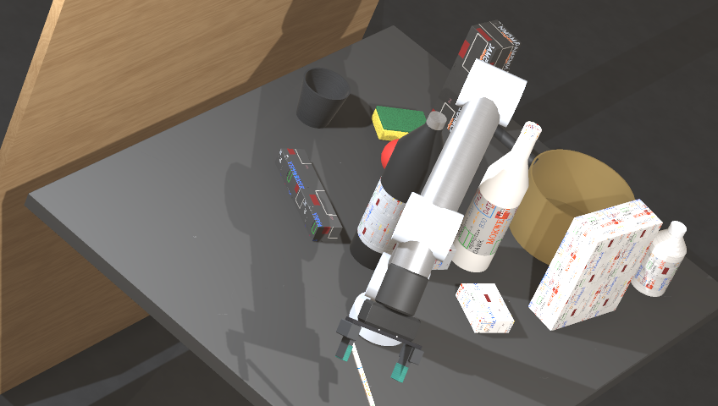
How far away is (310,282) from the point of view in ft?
15.836

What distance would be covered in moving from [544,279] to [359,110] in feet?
1.744

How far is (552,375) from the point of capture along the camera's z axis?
4.865 m

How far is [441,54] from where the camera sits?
667.0 cm

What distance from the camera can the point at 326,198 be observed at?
4959 mm

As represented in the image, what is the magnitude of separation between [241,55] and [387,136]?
0.299m

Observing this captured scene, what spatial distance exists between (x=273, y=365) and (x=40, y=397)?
0.853m

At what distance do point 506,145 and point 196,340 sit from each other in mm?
791

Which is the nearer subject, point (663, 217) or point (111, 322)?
point (111, 322)

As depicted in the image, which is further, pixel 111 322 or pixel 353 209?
pixel 111 322

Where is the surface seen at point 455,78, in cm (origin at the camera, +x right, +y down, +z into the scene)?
(17.4, -22.6, 525.7)

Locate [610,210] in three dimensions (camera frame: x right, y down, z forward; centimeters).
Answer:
(42.6, 1.2, 490.9)

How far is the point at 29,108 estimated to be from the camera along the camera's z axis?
4.684 meters

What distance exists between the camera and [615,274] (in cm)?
495.8

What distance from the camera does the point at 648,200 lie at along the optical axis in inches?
256.56

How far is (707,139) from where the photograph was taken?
678.8cm

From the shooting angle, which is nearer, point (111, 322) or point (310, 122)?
point (310, 122)
